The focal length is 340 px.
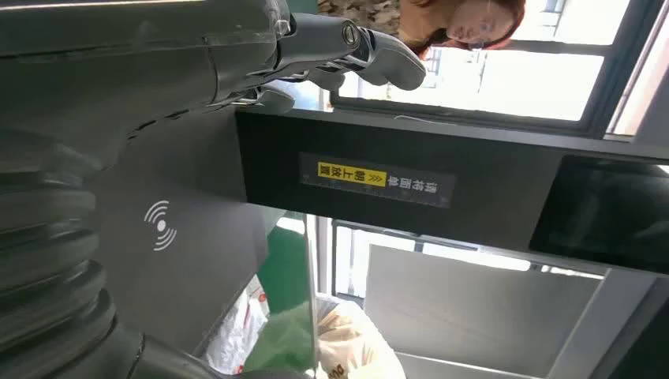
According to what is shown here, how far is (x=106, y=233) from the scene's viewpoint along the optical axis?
0.266 metres
